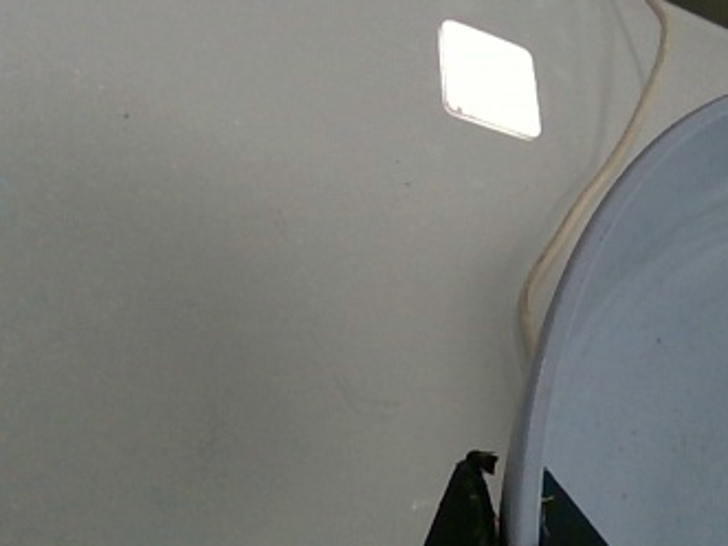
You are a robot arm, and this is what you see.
Distance from the spot at [342, 538] to the spot at [214, 430]? [cm]
=> 7.2 centimetres
If I'm looking through this camera, how far away is the spot at [520, 91]? [cm]
=> 58.0 centimetres
How far from the camera would you say the spot at [214, 430] is? [cm]
=> 37.4 centimetres
What's the camera depth reading for the spot at [97, 36]? [cm]
=> 44.1 centimetres
